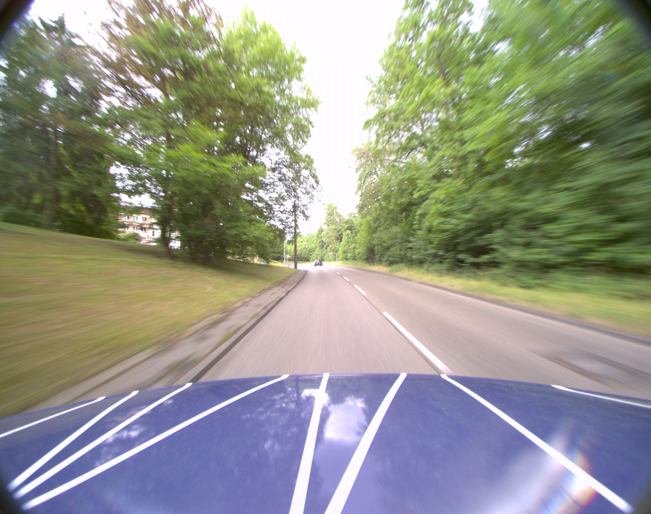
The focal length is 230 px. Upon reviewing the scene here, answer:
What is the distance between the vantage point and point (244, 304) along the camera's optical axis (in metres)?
8.16

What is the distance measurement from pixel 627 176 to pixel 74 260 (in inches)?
591

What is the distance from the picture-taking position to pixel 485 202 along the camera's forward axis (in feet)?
30.7

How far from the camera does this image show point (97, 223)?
20.7 meters

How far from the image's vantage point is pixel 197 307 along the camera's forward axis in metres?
6.62

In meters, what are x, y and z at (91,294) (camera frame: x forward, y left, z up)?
(5.52, 5.69, -0.85)

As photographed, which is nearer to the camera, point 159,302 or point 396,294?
point 159,302

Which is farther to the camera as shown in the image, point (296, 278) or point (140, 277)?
point (296, 278)

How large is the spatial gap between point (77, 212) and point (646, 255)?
3461 centimetres

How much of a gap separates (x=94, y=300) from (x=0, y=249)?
13.6 ft

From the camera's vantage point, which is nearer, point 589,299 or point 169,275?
point 589,299

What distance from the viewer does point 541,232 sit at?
22.6 feet

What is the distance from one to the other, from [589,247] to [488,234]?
4.05 metres

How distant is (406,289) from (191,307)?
8913 mm

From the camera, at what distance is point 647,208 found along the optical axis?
4.62 meters

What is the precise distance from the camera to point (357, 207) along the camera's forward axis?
26086 millimetres

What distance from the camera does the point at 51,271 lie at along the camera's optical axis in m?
6.06

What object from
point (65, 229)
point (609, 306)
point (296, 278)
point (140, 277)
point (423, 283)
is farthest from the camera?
point (65, 229)

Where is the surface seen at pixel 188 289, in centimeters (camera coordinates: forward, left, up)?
(823, 497, -108)

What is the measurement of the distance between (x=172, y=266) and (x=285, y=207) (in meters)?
15.0

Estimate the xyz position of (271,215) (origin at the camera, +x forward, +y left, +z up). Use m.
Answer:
(25.91, 6.26, 5.03)

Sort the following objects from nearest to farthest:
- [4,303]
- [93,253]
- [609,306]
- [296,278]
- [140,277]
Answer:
[4,303] < [609,306] < [140,277] < [93,253] < [296,278]

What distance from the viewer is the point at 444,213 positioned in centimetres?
1024
